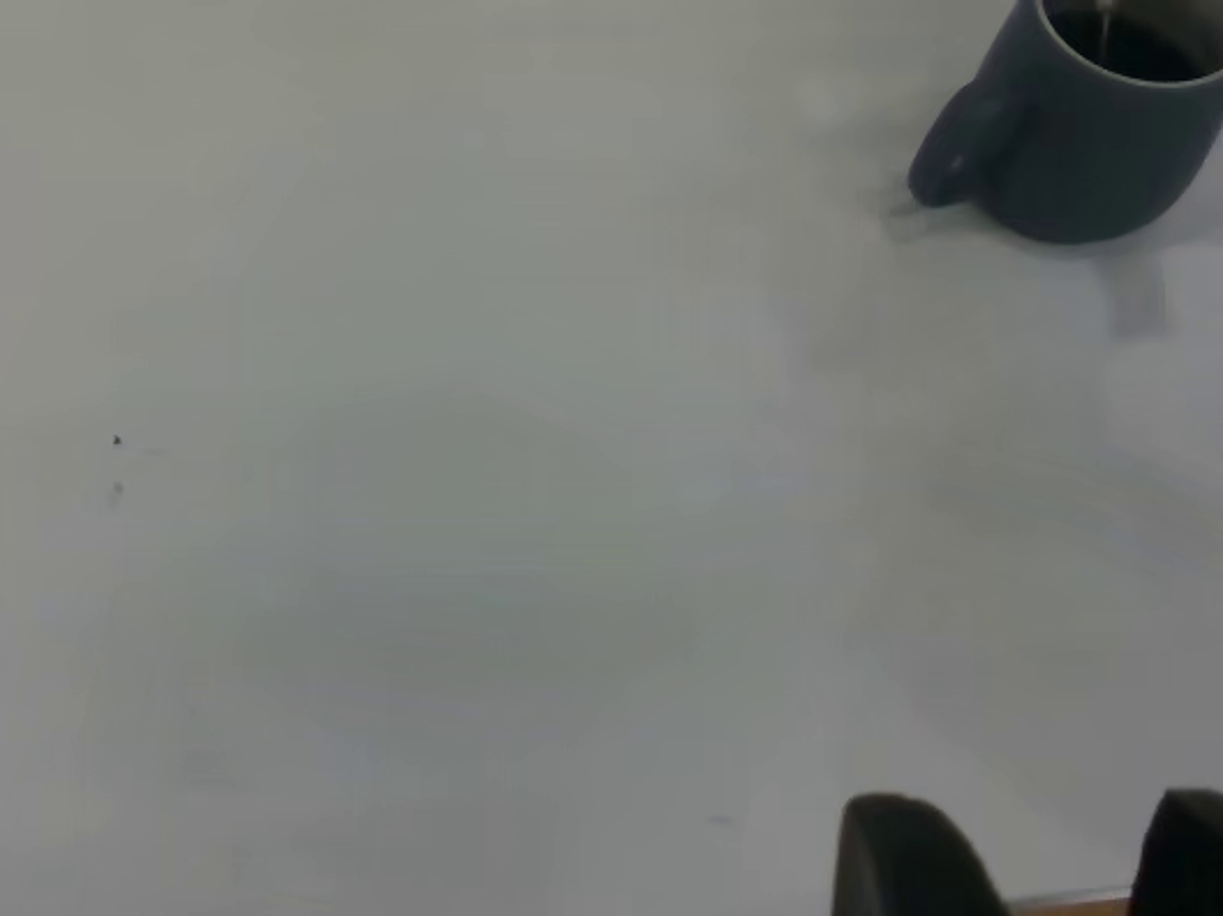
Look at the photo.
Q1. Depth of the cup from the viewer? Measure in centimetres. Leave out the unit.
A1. 52.0

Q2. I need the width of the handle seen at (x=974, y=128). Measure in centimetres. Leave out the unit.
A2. 2.7

